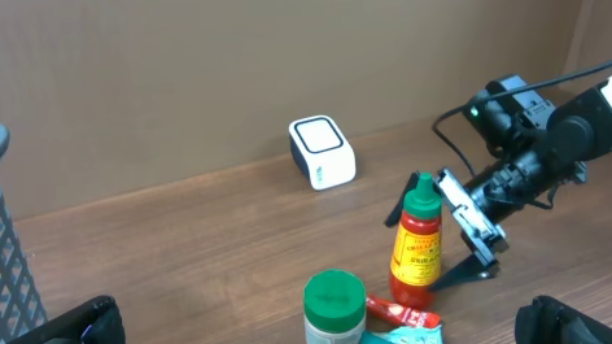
What distance is the bottle seen at (416, 256) from the camera at? A rough figure will do. Reply in plain English.
Answer: The camera is separated from the bottle seen at (416, 256) by 19 in.
Test: the bottle seen at (416, 256) width greater than 5 in?
Answer: Nope
